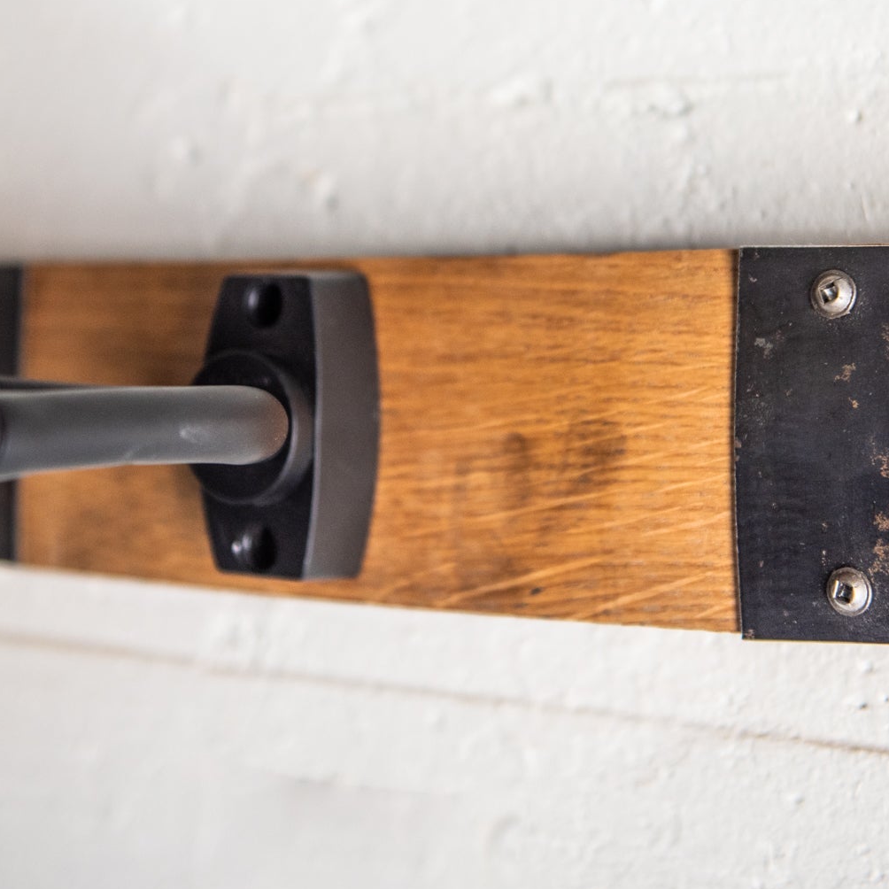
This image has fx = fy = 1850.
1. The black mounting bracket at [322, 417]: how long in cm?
6.8 cm.
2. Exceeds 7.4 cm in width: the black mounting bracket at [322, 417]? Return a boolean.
False
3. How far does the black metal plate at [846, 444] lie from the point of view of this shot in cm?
37.8 cm.
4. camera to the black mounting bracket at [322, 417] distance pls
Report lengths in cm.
41.3 cm.
